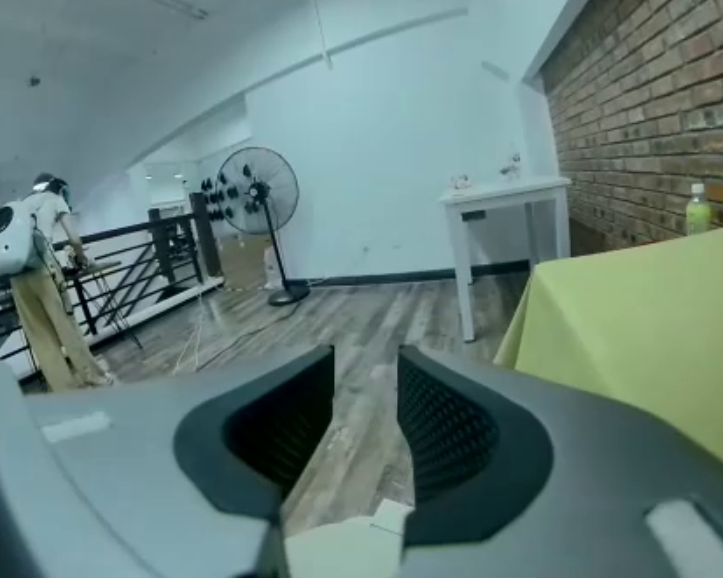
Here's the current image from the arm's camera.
Question: What is the depth value of point x=263, y=51? Use centimeters.
Answer: ~182 cm

Question: Of the two, point x=231, y=137 and point x=463, y=349, which is closest to the camera?
Answer: point x=463, y=349

Question: How far does point x=273, y=0 lie from the point of view of this shot? Use centimeters.
Answer: ~154 cm

Question: Which is nearer to the camera, would you say: point x=203, y=48 or point x=603, y=309?
Answer: point x=603, y=309

Question: From this vantage point, how far off is point x=391, y=417? Use centimeters.
Answer: ~107 cm

